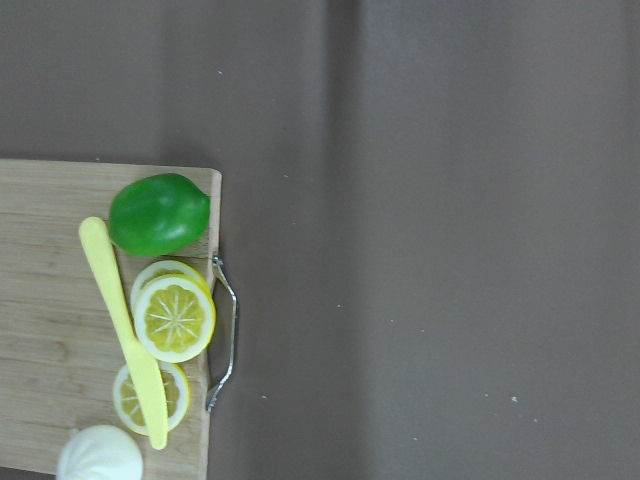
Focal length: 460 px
Prompt: So how far away from us is the spot at pixel (x=180, y=407) in this picture? No need to be exact.
Response: About 33 cm.

Prompt: Estimate the real-world distance between the spot at pixel (x=137, y=228) and the spot at pixel (x=158, y=458). No need to be exact.
Response: About 17 cm.

Prompt: Distance of the spot at pixel (x=571, y=447) from the lens? No need to be exact.
Response: About 31 cm.

Prompt: I want the one farther from the camera, the spot at pixel (x=137, y=228) or the spot at pixel (x=325, y=223).
Response: The spot at pixel (x=325, y=223).

Prompt: please estimate depth for the spot at pixel (x=565, y=119)
No need to be exact.
Response: About 31 cm.

Prompt: Camera distance of the spot at pixel (x=49, y=418)? No need to be exact.
Response: About 35 cm.

